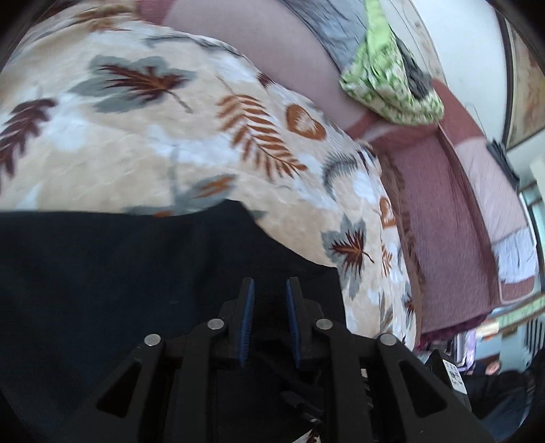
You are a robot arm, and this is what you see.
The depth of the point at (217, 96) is 23 centimetres.
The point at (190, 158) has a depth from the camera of 18 centimetres.
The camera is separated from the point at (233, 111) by 25 centimetres.
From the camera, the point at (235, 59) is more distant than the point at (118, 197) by 18 centimetres.
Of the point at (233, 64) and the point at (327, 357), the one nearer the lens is the point at (327, 357).
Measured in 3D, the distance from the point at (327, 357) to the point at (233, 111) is 28 centimetres.
